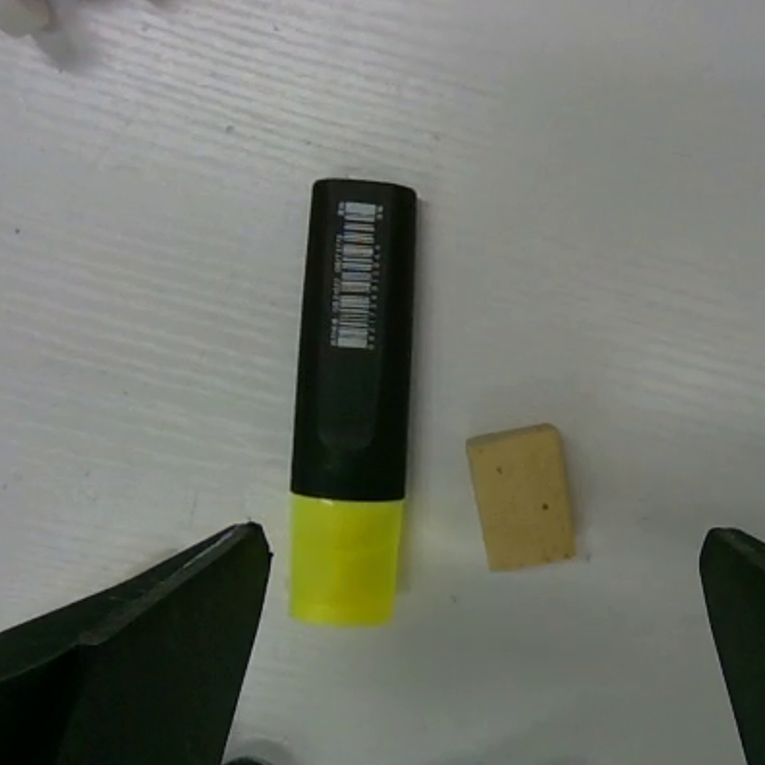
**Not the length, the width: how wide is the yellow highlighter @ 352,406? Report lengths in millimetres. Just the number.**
26

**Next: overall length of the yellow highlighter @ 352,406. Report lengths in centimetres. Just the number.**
10.3

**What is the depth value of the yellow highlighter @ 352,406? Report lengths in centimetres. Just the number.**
17.4

